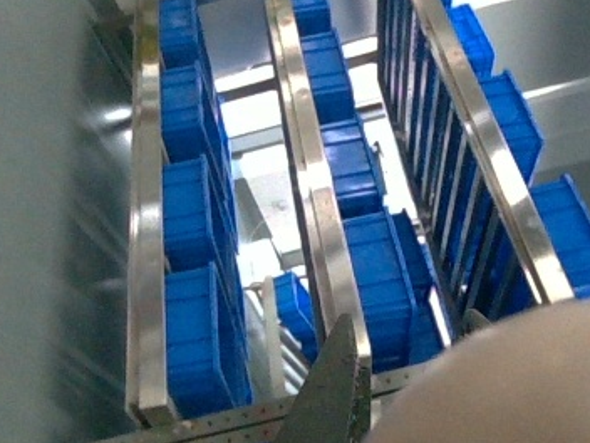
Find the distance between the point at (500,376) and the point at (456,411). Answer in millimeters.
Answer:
6 millimeters
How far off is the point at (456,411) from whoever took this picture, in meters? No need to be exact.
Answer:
0.07 meters
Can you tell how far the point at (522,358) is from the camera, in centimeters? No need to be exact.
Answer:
8 centimeters
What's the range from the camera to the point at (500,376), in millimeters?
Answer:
75 millimeters
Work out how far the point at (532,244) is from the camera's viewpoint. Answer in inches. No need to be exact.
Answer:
71 inches
